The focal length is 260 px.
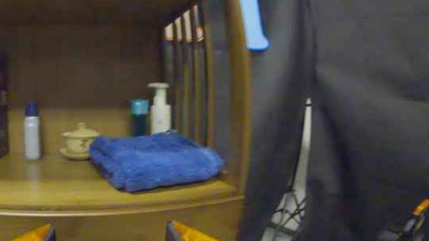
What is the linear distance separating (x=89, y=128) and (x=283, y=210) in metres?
1.080

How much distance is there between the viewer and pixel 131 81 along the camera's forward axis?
2.077 ft

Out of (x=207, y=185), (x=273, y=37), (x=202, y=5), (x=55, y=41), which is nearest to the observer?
(x=207, y=185)

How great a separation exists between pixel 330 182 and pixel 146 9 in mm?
1073

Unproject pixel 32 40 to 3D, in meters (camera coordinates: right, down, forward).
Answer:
(-0.423, -0.239, 0.498)

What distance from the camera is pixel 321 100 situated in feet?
3.620

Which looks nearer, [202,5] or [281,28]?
[202,5]

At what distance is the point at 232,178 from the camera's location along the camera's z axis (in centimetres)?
39.1

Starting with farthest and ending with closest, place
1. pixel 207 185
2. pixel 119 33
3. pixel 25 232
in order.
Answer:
pixel 119 33 > pixel 207 185 > pixel 25 232

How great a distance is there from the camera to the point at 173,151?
1.300 feet

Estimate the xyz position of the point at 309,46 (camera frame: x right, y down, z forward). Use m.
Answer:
(0.458, -0.365, 1.091)

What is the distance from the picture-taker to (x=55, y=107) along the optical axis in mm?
540

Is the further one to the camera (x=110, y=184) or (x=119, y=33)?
(x=119, y=33)

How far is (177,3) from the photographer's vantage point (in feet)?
1.638

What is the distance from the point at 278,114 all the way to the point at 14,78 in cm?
84.6

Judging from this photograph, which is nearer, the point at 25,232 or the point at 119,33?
the point at 25,232

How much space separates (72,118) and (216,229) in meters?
0.449

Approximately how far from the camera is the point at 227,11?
38.5 centimetres

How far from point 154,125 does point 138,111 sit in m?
0.052

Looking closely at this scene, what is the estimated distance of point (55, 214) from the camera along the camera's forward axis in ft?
0.787

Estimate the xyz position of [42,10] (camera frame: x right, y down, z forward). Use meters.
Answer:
(-0.336, -0.282, 0.418)

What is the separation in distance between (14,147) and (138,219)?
0.435 m

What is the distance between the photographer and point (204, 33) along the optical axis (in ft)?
1.505
